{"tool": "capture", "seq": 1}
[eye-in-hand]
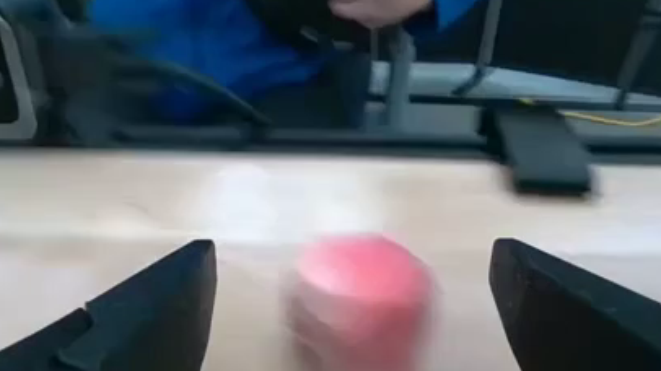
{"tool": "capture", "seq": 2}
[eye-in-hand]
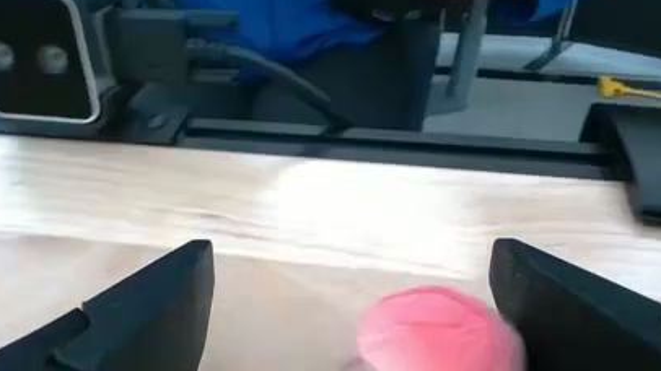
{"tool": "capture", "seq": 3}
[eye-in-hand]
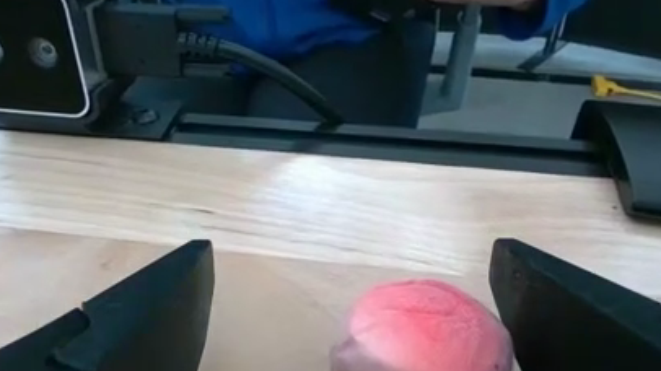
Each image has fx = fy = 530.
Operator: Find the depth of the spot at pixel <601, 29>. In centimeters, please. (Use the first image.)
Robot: 190.8 cm.
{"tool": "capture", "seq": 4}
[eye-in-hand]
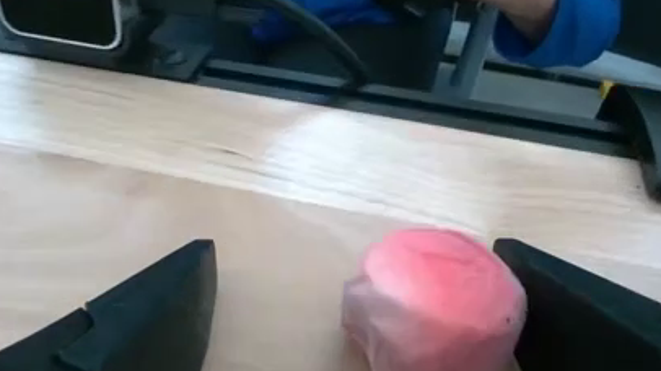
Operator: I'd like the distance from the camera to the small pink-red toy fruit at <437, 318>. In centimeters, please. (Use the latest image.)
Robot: 8.1 cm.
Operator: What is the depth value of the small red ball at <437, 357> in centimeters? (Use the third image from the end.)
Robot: 8.5 cm.
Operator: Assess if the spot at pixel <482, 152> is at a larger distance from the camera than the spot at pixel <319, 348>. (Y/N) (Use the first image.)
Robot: Y.
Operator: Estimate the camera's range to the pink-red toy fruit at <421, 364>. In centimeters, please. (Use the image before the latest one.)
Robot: 8.4 cm.
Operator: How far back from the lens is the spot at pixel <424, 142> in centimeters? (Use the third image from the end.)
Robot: 17.4 cm.
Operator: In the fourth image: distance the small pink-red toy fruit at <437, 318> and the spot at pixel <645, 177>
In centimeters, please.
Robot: 10.1 cm.
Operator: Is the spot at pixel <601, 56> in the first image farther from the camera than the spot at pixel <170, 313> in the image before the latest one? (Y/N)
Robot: Y.
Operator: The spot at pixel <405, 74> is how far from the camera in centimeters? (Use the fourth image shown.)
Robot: 70.1 cm.
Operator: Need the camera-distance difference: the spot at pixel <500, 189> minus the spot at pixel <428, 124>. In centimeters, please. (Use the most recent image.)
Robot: -2.2 cm.
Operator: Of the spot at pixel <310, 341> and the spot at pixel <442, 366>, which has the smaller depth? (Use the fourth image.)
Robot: The spot at pixel <442, 366>.
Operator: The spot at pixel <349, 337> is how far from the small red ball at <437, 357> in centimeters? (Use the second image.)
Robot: 3.3 cm.
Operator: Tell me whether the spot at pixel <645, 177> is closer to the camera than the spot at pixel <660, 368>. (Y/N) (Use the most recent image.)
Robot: N.
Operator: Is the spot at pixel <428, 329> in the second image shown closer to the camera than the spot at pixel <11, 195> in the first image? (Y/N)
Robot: Y.
